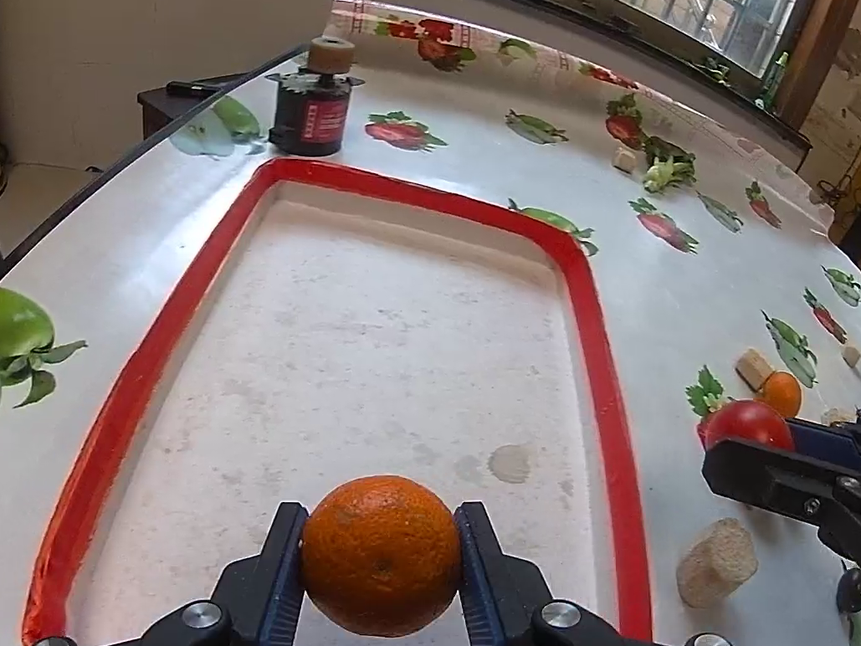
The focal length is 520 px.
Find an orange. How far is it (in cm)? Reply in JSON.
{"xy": [379, 543], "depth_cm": 9.9}
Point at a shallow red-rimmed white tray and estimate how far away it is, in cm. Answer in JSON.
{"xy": [356, 320], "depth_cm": 25.9}
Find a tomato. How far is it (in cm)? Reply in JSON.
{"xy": [755, 422], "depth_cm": 13.6}
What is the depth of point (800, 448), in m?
0.137
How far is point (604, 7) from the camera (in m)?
1.029
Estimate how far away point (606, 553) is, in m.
0.197
